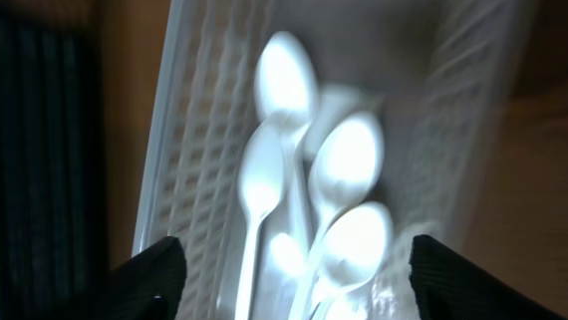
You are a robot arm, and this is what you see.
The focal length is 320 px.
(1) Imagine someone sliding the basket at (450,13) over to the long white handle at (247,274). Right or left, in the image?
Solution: left
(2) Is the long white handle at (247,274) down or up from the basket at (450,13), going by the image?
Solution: down
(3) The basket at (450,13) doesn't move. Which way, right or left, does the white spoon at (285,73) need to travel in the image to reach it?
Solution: right
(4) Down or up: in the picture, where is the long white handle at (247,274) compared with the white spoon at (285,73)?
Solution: down
